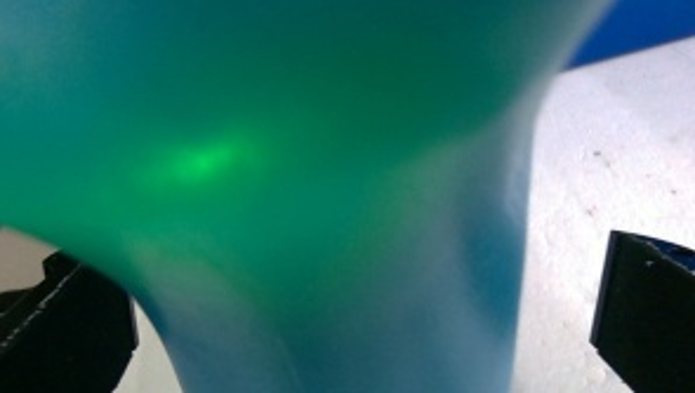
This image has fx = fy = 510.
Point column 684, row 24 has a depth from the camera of 0.27 metres.
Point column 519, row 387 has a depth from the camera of 0.15 metres.
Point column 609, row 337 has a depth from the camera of 0.10 metres.
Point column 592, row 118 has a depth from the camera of 0.24 metres.
